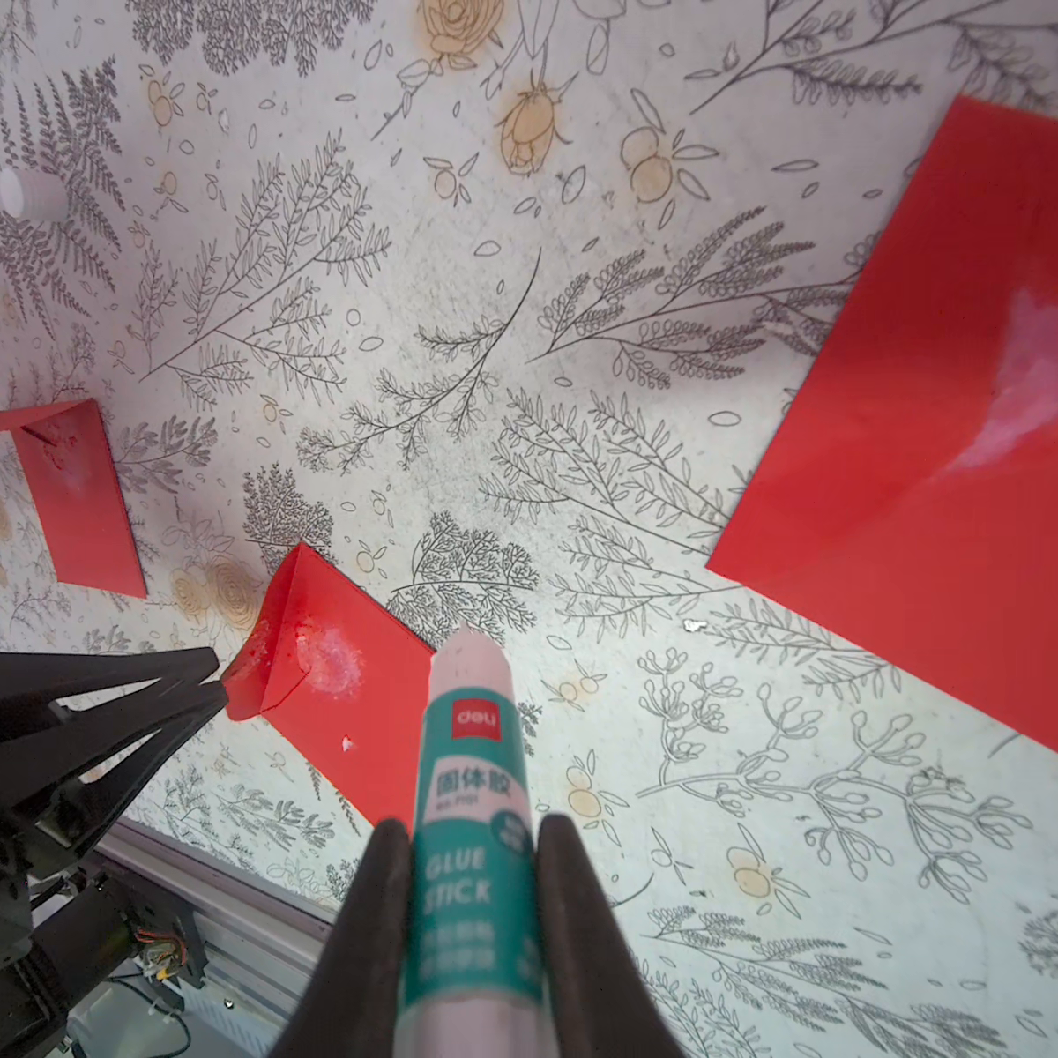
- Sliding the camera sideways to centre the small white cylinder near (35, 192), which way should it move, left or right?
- Left
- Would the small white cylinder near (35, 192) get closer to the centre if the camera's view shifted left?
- Yes
